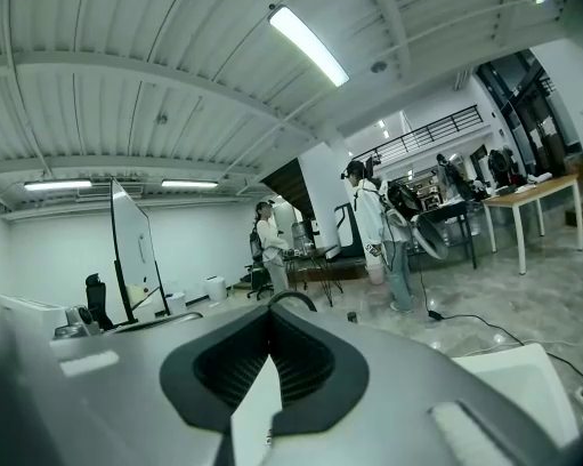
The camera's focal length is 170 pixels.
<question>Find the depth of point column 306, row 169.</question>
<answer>Its depth is about 3.49 meters.</answer>
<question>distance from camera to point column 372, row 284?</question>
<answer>Estimated at 2.50 meters.</answer>
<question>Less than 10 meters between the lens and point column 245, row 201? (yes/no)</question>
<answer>Yes</answer>
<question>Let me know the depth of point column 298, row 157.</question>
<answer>Around 3.55 meters.</answer>
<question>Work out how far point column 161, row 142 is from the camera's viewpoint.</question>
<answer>That's 1.99 meters.</answer>
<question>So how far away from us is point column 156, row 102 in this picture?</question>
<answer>Approximately 1.32 meters.</answer>
